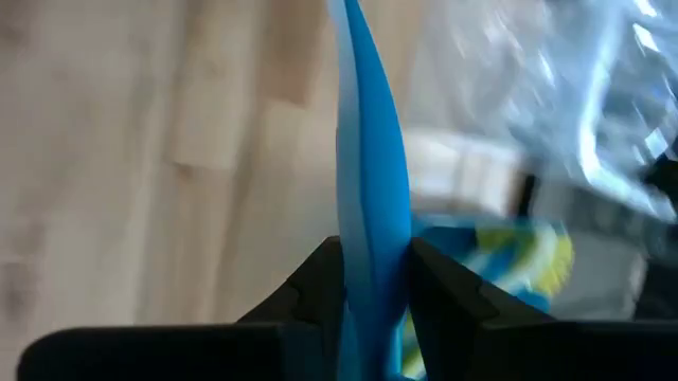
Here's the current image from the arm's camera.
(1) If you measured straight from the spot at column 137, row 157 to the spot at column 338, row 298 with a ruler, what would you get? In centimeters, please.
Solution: 15.9 centimeters.
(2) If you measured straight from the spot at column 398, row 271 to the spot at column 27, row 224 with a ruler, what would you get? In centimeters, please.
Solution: 18.2 centimeters.
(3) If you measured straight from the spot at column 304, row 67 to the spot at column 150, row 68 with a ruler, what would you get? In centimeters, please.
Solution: 9.3 centimeters.
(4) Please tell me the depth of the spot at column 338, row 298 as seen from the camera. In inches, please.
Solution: 3.1 inches.
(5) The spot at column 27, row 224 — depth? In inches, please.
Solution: 6.4 inches.
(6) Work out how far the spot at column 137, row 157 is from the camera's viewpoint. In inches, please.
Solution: 7.3 inches.
